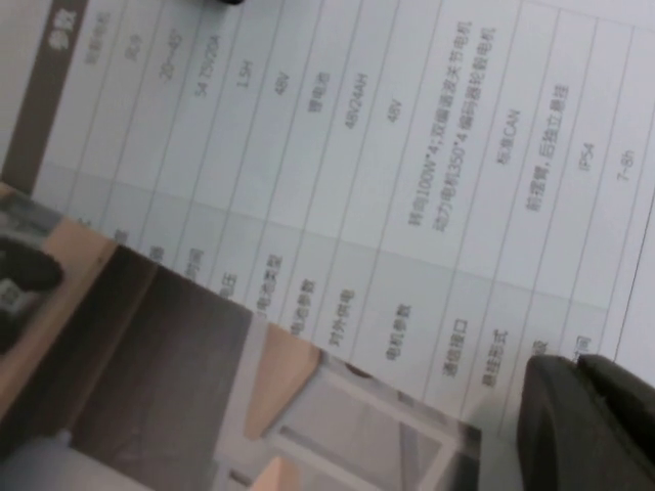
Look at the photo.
point (25,96) observed depth - 14 cm
point (641,123) z-depth - 13 cm
range to point (562,24) - 13 cm
point (644,444) or point (614,118) in front - point (644,444)
